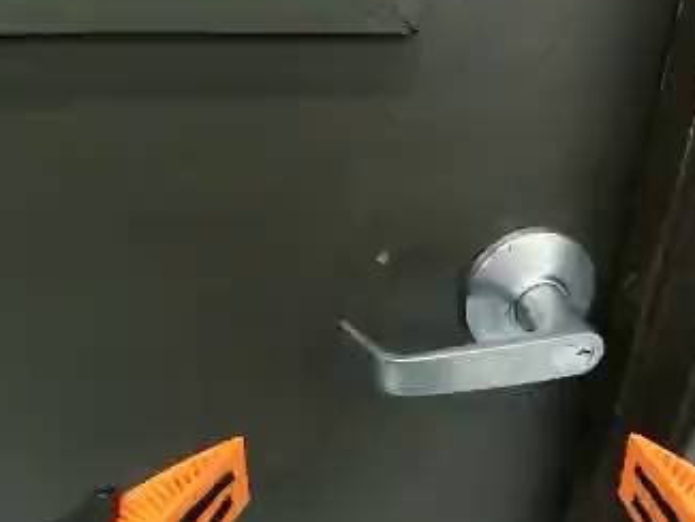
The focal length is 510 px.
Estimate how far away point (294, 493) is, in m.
0.362
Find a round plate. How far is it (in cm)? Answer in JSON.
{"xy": [533, 257], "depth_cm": 30.1}
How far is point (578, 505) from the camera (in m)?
0.419
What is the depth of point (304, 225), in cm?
27.0
